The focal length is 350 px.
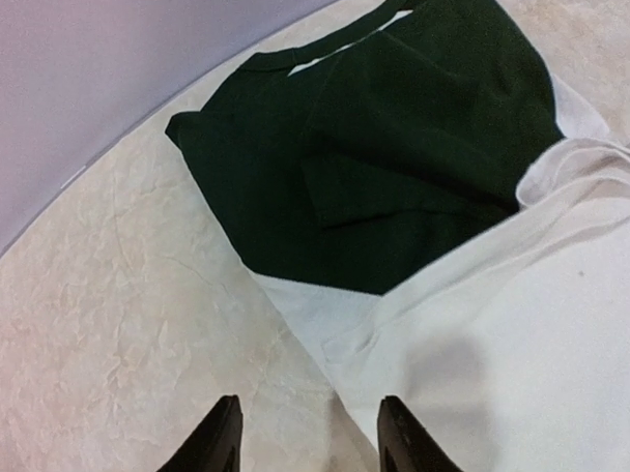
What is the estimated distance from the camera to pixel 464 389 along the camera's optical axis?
0.168 metres

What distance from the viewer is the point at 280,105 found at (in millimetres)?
256

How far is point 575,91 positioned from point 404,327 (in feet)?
0.736

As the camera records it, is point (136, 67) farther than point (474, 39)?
Yes

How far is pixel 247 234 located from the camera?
21.4cm

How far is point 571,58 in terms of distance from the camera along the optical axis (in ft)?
0.705

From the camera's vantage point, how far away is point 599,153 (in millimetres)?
150

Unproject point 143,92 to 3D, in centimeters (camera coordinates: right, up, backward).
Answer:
(-17.6, 14.7, -31.3)

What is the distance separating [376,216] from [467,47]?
156 millimetres

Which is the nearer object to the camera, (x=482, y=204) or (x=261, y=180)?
(x=482, y=204)

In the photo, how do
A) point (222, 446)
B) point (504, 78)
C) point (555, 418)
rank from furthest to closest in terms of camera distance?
point (504, 78), point (555, 418), point (222, 446)

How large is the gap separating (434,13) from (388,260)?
0.692 ft

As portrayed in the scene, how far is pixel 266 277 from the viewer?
21.2 cm

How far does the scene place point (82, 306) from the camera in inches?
10.24

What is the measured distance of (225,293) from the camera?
0.750 feet

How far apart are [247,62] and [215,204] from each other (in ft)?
0.462

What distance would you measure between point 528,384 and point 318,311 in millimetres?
133

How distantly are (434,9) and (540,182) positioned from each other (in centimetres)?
17.9

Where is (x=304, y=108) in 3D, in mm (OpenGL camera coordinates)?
(-8, 93, -246)

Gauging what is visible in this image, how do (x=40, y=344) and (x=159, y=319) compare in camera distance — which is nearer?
(x=159, y=319)

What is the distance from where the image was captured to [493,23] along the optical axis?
0.711 ft

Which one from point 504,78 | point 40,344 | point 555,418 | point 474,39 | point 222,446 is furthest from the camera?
point 40,344

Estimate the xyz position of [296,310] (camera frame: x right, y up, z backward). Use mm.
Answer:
(-11, -45, -211)
